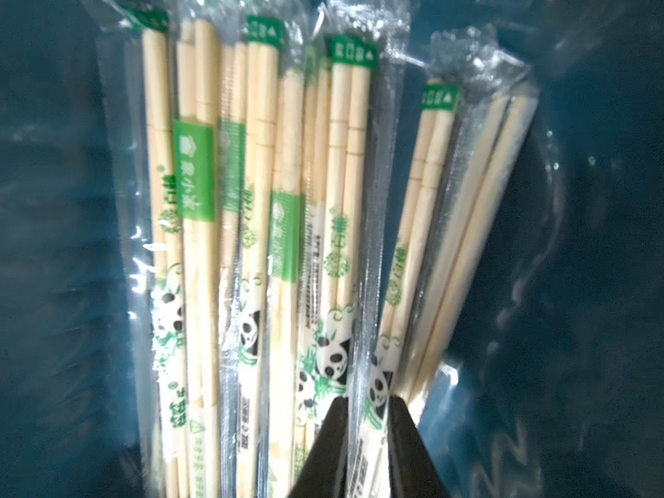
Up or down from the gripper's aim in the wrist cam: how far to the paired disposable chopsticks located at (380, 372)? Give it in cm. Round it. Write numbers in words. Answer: one centimetre up
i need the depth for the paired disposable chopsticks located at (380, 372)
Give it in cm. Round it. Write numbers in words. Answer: ten centimetres
